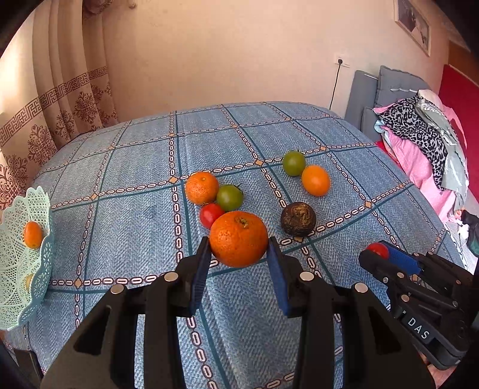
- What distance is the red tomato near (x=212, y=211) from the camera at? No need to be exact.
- It's 185 mm away.
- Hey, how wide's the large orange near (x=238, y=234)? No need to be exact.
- 36 mm or so.
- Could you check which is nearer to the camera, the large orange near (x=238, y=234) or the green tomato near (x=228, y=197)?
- Should be the large orange.
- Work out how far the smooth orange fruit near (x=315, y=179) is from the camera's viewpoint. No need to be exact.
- 215 mm from the camera.
